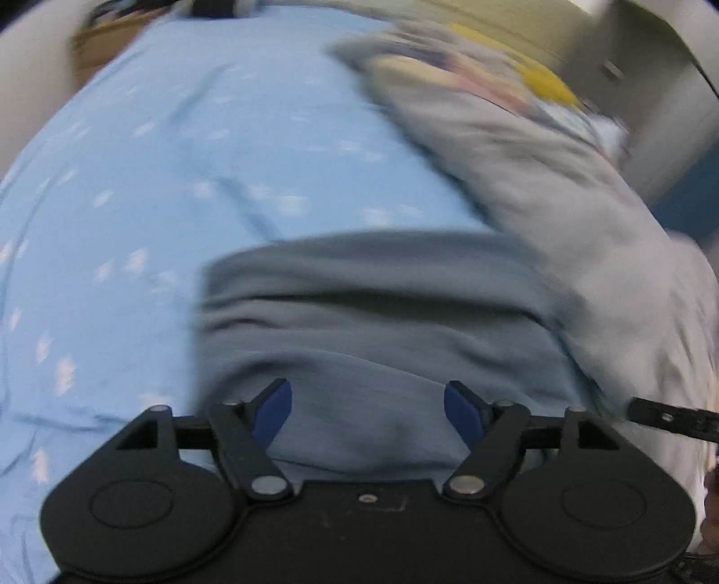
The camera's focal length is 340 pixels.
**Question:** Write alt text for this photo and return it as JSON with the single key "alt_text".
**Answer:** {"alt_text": "View past a black two-fingered gripper of folded grey-blue fabric on a bed with a light blue sheet with small pale marks, beside a bunched pale grey cover."}

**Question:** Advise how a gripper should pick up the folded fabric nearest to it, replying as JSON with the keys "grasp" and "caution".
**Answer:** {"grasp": "Pinch several layers together along a folded edge and lift slowly", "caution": "Avoid catching the sheet underneath or letting the folds come undone"}

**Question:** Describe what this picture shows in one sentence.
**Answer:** A black gripper with two blue-tipped fingers is held over a folded grey-blue cloth on a bed with a light blue patterned sheet, with a rumpled pale grey cover along the right side.

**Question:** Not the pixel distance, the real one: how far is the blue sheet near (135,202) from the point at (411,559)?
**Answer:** 43.6 cm

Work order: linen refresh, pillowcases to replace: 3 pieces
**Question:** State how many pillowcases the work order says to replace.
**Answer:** The work order says to replace 3 pillowcases.

